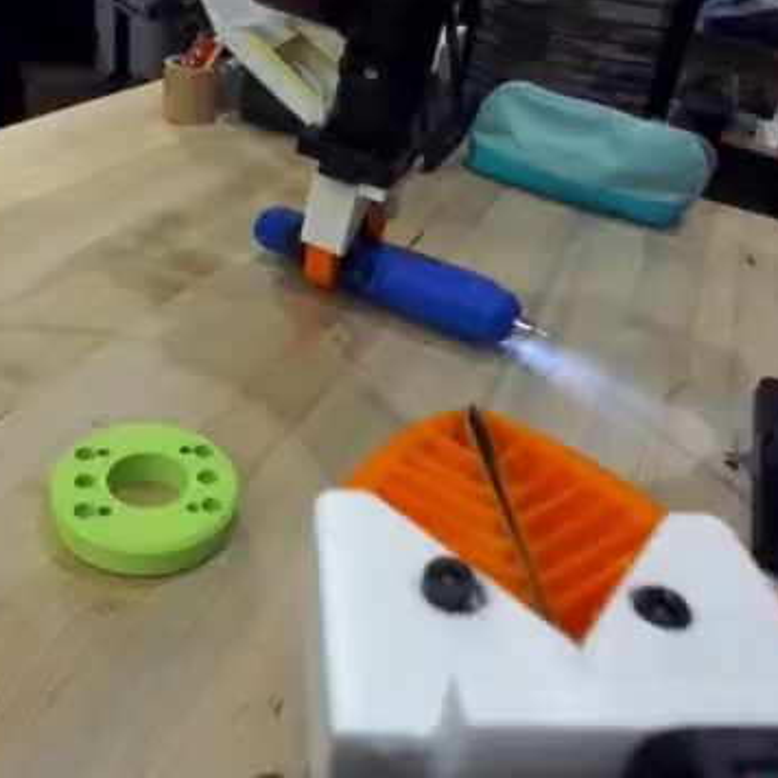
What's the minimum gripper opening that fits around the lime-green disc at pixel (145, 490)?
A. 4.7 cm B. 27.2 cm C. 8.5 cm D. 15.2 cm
C
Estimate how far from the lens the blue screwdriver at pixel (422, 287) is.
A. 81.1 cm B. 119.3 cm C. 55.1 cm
C
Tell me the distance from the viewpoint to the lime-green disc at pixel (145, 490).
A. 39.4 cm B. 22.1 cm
A
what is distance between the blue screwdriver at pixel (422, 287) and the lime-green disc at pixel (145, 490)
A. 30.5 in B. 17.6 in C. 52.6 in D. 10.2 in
D
